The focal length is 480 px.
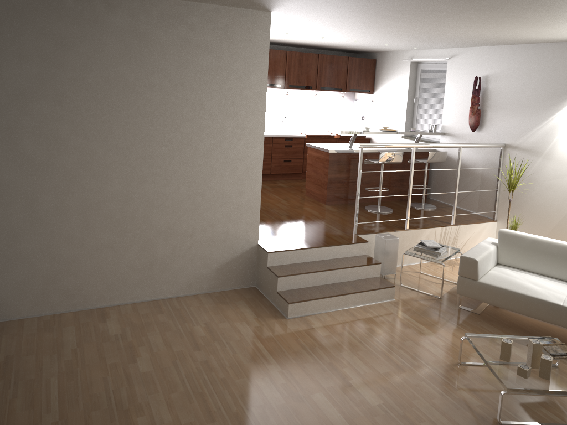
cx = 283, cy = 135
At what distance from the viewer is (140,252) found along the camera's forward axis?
14.7 ft

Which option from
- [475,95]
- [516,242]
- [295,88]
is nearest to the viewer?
[516,242]

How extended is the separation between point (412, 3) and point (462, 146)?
2.82 metres

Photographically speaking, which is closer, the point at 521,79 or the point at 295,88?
the point at 521,79

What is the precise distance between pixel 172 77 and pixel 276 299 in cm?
230

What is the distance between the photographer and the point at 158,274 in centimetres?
458

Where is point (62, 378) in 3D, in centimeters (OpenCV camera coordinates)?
(-152, 168, 333)

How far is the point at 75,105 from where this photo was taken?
409cm

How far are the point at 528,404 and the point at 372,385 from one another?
1064 millimetres

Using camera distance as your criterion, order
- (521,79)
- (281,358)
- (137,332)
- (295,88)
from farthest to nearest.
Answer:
(295,88) → (521,79) → (137,332) → (281,358)

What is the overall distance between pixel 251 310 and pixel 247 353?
726 mm

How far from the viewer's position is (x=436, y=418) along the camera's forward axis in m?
3.15

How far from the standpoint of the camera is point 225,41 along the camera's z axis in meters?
4.60

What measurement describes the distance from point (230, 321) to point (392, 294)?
169 centimetres

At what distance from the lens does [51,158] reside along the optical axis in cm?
406

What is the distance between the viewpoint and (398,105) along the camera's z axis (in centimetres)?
840

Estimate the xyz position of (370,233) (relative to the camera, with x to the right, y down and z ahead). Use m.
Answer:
(1.00, 1.14, 5.62)

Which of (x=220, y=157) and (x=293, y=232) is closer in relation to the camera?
(x=220, y=157)

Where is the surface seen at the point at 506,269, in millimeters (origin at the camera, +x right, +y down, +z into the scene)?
(2239, 1346, 4858)

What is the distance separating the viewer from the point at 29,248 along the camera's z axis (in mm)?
4070

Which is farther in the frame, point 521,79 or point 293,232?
point 521,79

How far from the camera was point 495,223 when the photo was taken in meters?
6.53

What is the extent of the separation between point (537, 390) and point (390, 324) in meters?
1.45
